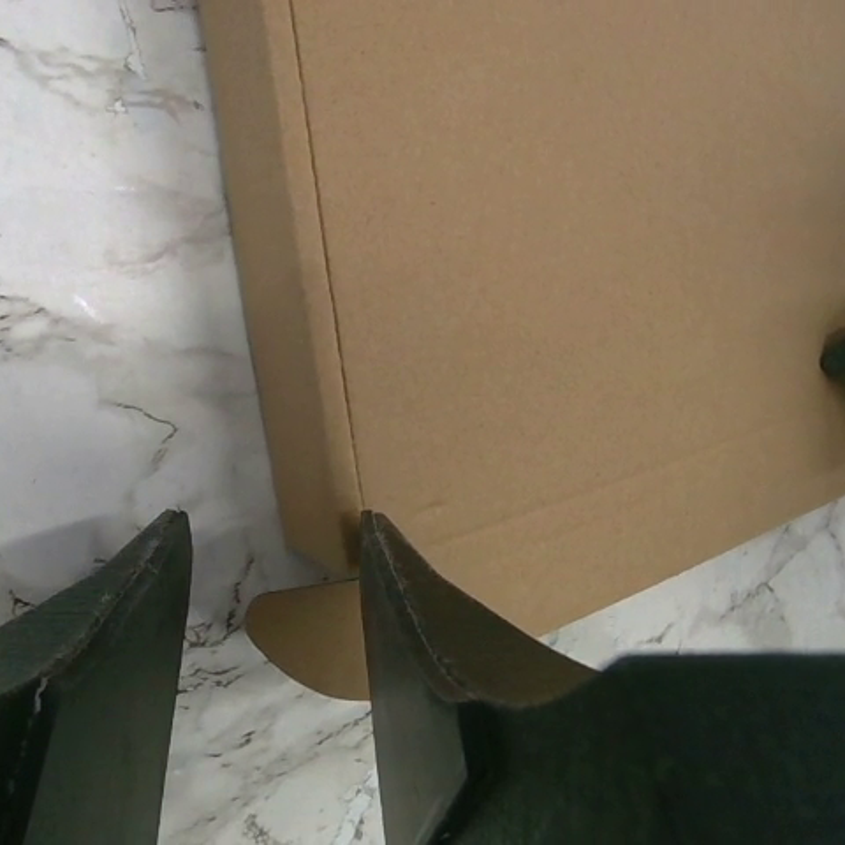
**Question:** how much distance between gripper fingers and the cardboard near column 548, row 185
Answer in a sentence.
**Answer:** The gap between the jaw tips and the cardboard is about 100 mm.

